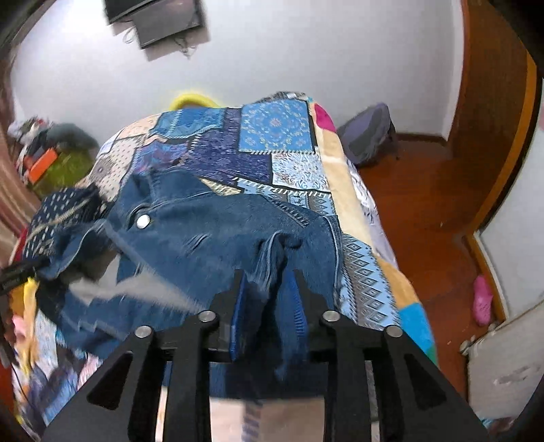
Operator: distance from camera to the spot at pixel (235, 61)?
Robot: 95.3 cm
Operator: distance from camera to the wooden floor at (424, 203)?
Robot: 94.4 cm
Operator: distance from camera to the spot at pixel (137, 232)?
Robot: 25.0 cm
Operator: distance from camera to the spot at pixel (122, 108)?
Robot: 103.9 cm
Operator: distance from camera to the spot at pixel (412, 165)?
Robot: 115.7 cm
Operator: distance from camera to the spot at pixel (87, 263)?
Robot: 23.1 cm
